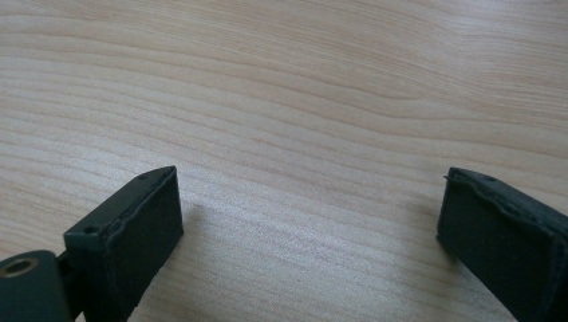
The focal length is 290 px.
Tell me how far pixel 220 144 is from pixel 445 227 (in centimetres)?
8.4

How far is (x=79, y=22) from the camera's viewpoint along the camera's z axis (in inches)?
5.83

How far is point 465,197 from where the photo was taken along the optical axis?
0.245ft

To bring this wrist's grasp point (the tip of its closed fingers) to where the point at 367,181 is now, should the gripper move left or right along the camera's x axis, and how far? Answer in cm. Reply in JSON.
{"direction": "right", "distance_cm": 2.2}

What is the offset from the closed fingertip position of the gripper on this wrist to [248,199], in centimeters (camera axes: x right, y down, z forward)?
(-2.2, 0.7, -0.7)

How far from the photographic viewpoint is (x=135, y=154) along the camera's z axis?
4.48 inches

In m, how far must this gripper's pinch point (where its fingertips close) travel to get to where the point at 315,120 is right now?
0.025

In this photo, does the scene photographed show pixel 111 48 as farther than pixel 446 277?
Yes

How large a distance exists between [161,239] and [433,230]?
8.7 centimetres

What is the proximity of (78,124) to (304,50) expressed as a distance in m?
0.104

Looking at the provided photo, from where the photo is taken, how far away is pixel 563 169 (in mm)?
109

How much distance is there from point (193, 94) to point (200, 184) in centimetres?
4.3

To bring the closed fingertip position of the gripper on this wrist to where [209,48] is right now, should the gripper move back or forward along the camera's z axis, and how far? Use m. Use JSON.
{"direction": "forward", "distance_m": 0.026}

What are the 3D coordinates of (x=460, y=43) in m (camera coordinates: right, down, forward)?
(0.085, -0.056, 0.138)

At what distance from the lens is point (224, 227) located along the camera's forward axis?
101 mm

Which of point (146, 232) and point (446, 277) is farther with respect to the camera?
point (446, 277)

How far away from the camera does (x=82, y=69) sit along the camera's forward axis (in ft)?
0.439

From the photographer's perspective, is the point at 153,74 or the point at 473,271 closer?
the point at 473,271

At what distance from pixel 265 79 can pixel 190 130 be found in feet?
0.131

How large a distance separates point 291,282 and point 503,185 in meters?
0.065

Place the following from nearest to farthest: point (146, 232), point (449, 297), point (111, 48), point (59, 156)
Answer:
point (146, 232) < point (449, 297) < point (59, 156) < point (111, 48)

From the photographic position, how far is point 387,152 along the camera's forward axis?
0.113 m

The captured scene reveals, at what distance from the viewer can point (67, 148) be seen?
0.115 m

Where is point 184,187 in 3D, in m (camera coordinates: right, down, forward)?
(-0.037, 0.010, 0.108)

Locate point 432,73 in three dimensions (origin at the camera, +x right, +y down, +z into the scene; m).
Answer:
(0.067, -0.039, 0.131)

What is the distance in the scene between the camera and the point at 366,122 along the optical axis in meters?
0.119

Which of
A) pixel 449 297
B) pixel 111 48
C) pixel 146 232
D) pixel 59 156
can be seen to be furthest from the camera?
pixel 111 48
